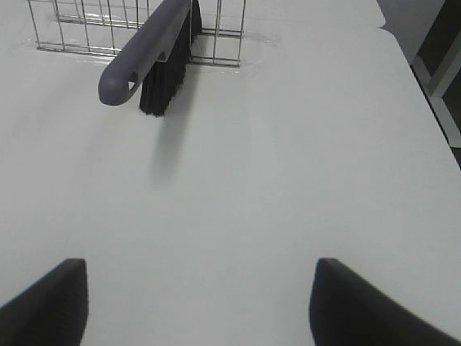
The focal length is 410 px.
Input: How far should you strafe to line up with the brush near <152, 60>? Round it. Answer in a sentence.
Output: For the fingers to line up with the brush near <152, 60>, the hand should shift 4 cm left.
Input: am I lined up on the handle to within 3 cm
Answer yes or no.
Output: no
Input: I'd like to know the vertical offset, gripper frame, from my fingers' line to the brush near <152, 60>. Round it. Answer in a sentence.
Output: Aligning the fingers with the brush near <152, 60>, as seen in the wrist camera, takes a vertical move of 4 cm up.
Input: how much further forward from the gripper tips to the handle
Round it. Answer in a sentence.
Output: Counting only the direction the gripper points, the handle is ahead of the jaw tips by 28 cm.
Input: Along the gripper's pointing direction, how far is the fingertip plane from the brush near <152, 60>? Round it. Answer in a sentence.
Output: Counting only the direction the gripper points, the brush near <152, 60> is ahead of the jaw tips by 28 cm.
